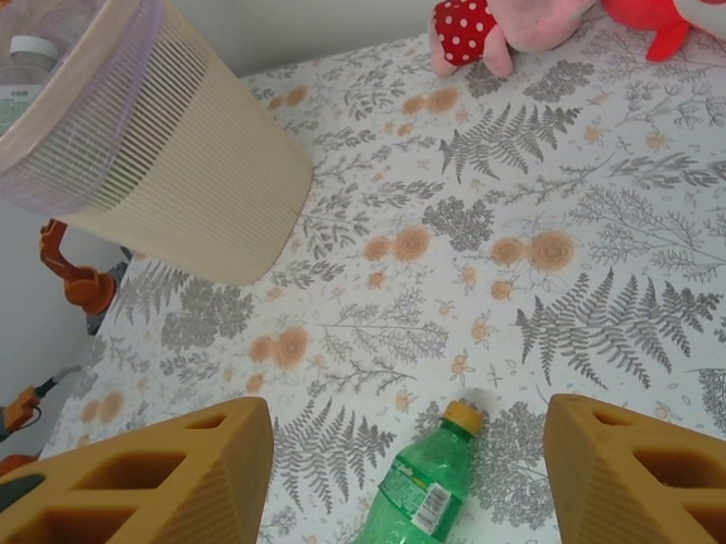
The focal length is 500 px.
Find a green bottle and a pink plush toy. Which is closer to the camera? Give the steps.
Green bottle: at (422, 494), depth: about 35.2 cm
Pink plush toy: at (532, 13), depth: about 51.1 cm
Comparison: 35.2 < 51.1
Closer: green bottle
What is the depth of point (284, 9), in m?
0.77
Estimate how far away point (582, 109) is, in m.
0.51
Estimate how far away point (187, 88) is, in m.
0.47
